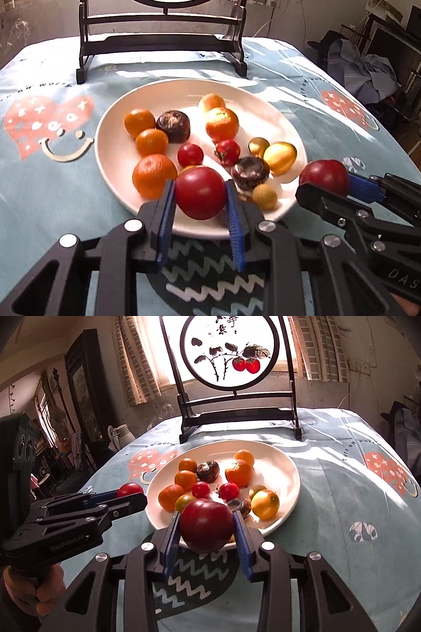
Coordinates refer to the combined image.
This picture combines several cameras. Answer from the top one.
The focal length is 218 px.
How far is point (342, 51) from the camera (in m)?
0.959
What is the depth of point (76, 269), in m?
0.055
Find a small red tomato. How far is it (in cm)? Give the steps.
Position in the image: (200, 192)
Edge pixels: (196, 167), (204, 220)
Apparent size = √((204 − 196)² + (220 − 167)²) = 54 px
True size ≈ 2.8 cm
Depth = focal length × true size ÷ apparent size = 218 × 2.8 ÷ 54 = 11.3 cm
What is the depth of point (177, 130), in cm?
26.3
